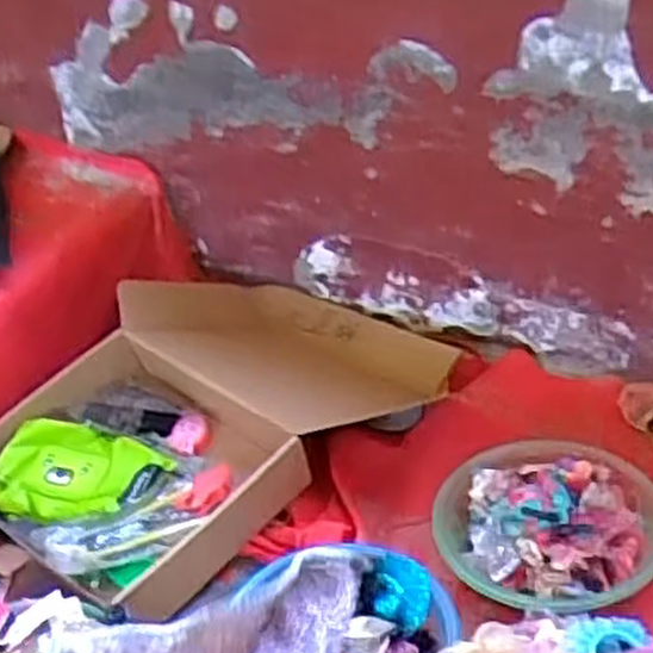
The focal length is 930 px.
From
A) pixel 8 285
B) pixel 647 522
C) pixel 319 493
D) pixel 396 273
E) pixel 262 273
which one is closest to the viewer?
pixel 647 522

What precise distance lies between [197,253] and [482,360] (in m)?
0.50

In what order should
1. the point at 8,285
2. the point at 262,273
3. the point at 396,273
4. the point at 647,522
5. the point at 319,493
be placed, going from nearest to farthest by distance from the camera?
the point at 647,522 → the point at 319,493 → the point at 8,285 → the point at 396,273 → the point at 262,273

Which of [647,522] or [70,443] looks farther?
[70,443]

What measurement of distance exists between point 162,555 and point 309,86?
631 mm

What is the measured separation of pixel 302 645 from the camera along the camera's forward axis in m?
0.40

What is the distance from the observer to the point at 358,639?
85.3cm

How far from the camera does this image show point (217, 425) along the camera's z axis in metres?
1.14

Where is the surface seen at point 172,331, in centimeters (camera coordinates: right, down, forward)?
(-21.1, 0.8, 128.1)

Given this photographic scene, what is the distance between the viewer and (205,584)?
1018mm

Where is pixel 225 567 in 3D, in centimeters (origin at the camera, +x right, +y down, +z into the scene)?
(-11.1, 26.5, 101.4)

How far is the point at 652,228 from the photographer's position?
1.11 meters

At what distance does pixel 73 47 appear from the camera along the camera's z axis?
141.8cm

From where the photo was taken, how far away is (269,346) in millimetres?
1316

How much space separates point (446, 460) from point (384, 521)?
0.473 feet

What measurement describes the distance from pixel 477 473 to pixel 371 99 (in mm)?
504

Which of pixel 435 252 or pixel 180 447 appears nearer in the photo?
pixel 180 447

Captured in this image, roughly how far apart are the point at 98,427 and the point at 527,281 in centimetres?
58.7

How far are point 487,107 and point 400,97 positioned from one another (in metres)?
0.13

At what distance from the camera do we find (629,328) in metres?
1.20

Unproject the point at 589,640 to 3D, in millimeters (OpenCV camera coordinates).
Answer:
(217, 260, 749)

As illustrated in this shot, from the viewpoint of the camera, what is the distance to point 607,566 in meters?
0.92

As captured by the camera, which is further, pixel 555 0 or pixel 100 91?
pixel 100 91
